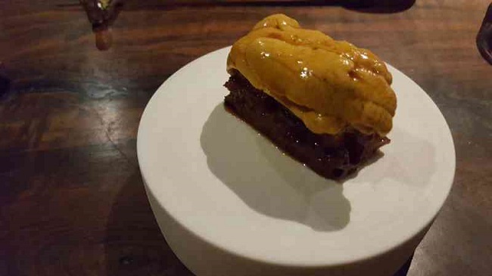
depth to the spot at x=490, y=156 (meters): 0.329
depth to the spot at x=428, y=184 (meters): 0.267
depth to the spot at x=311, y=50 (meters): 0.260
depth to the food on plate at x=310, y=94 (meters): 0.253
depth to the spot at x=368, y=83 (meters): 0.249
